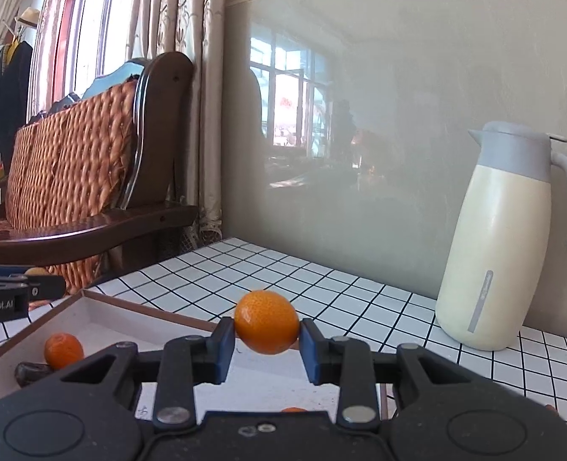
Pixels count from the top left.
distance from camera to the point at (326,369)? Answer in a sentence. -> The point at (326,369) sits about 96 mm away.
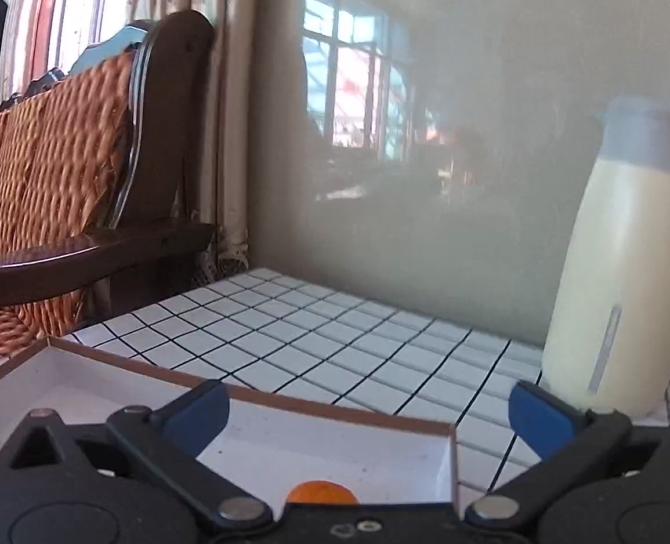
distance from camera to the point at (236,3)? Answer in a sentence. -> The point at (236,3) sits about 574 mm away.
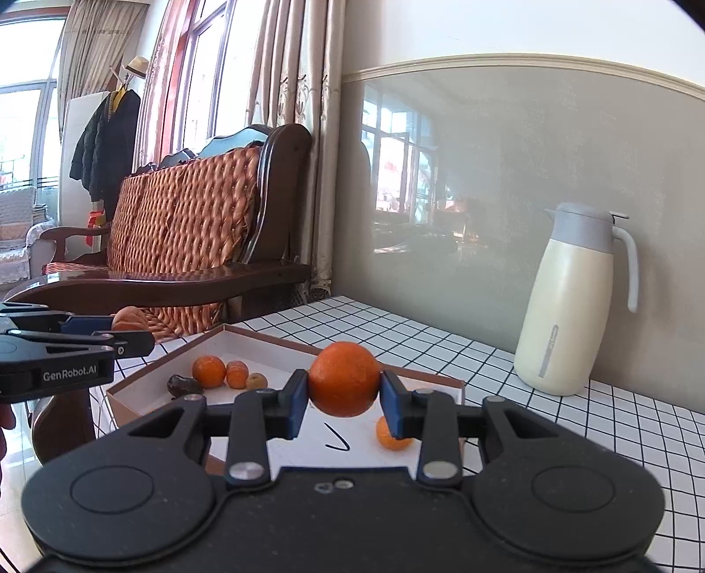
distance from camera to the point at (138,425)? Answer in a sentence. -> The point at (138,425) sits about 68 mm away.
